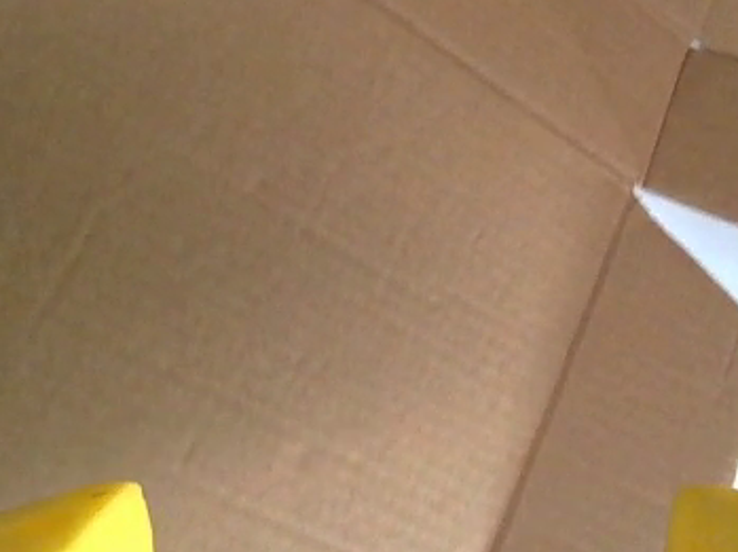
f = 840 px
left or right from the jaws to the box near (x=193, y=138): left
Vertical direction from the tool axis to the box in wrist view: up
